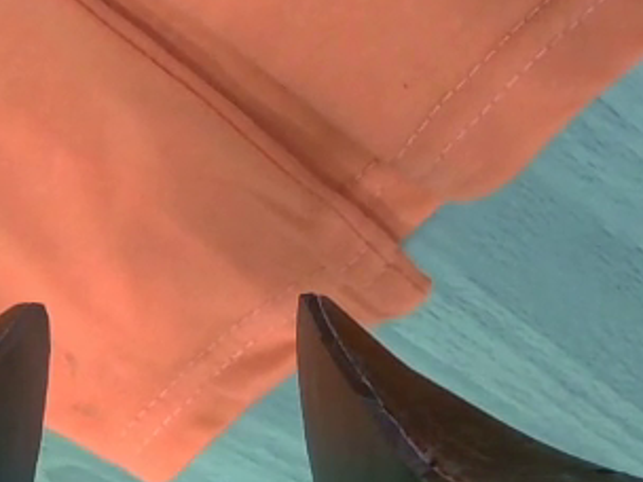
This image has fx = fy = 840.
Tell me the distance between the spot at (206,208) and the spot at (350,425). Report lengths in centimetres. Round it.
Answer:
I get 9 cm.
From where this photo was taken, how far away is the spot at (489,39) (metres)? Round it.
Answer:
0.16 m or so.
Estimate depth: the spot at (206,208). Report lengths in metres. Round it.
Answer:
I'd say 0.18 m.
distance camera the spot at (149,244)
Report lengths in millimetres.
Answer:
Roughly 189 mm from the viewpoint.
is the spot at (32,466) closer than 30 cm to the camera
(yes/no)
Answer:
yes
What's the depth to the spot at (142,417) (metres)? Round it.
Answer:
I'd estimate 0.22 m.
